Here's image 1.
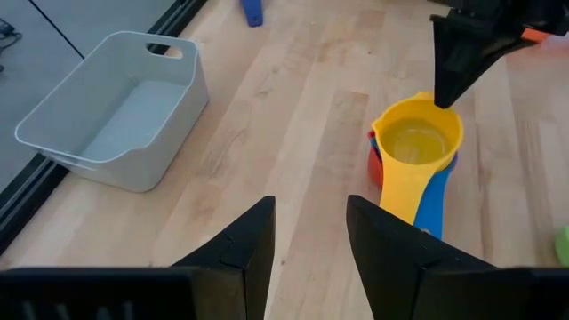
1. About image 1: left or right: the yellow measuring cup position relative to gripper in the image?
Right.
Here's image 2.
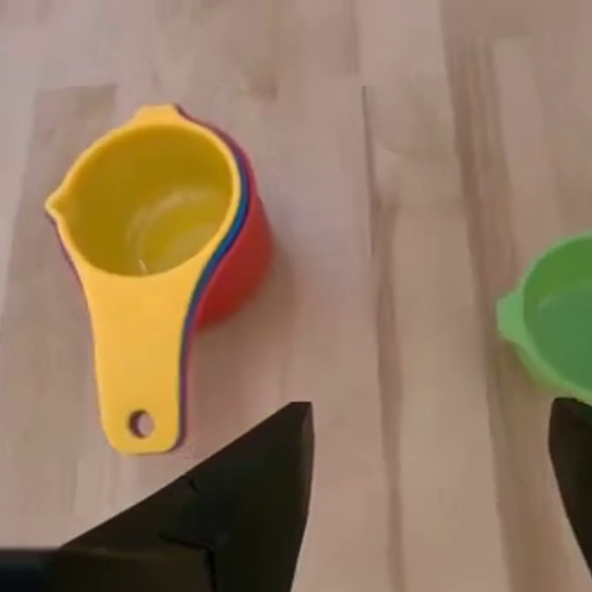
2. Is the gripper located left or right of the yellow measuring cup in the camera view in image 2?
Right.
